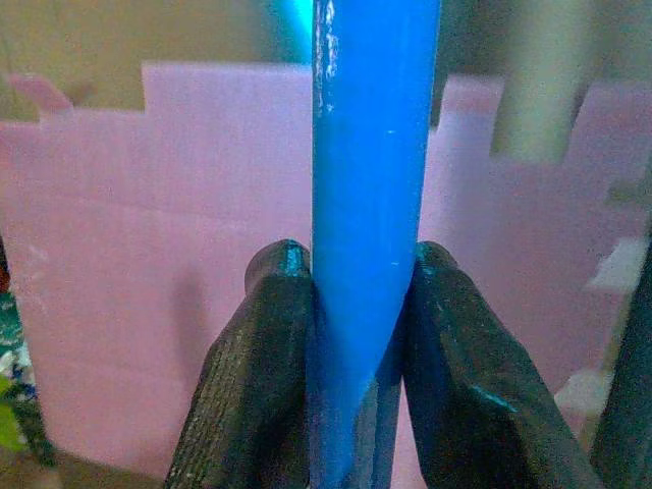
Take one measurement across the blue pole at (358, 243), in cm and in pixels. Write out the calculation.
Real size ≈ 2.0 cm
Edge pixels: (312, 243), (415, 245)
Size in the image = sqrt((415 - 312)^2 + (245 - 243)^2) = 103 px
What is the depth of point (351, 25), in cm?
6.5
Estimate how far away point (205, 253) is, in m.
0.34
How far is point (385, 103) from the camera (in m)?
0.07
